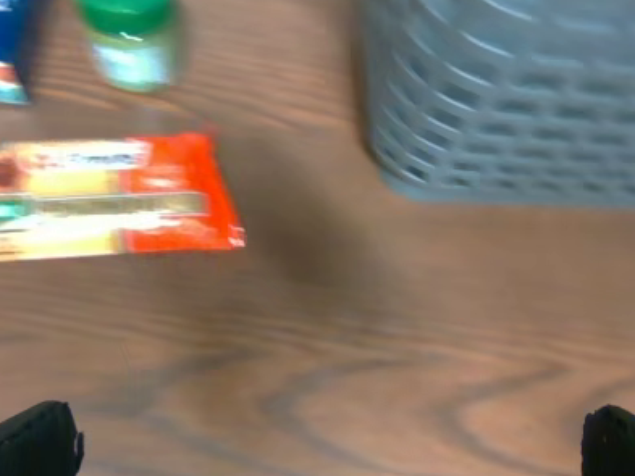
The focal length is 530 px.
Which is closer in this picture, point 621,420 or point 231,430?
point 621,420

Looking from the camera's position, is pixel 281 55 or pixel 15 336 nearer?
pixel 15 336

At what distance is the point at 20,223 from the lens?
12.99 inches

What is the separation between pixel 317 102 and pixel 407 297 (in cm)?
18.1

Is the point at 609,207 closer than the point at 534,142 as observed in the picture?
No

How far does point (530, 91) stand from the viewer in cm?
26.3

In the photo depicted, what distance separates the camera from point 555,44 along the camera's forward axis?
230mm

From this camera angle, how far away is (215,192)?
36.1cm

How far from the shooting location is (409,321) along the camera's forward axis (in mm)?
370

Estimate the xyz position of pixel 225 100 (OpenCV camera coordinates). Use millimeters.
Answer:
(-74, -111, 428)

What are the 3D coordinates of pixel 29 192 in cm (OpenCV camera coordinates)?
(-18.3, -2.9, 33.7)

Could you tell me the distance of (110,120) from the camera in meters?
0.405

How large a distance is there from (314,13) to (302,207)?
202mm

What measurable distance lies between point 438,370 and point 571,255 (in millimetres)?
152

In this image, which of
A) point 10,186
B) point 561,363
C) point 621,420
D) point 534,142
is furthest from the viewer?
point 561,363

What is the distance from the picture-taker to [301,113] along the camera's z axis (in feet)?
1.420

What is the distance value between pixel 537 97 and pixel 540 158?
8.3 cm

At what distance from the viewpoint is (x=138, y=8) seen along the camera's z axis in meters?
0.347

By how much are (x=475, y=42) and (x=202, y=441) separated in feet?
0.883

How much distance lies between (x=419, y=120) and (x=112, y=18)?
21.2 cm

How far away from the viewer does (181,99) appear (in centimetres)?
42.2

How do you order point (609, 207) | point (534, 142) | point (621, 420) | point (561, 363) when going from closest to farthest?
point (621, 420), point (534, 142), point (561, 363), point (609, 207)

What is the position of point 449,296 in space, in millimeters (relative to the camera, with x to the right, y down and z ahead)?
(97, 43, 383)
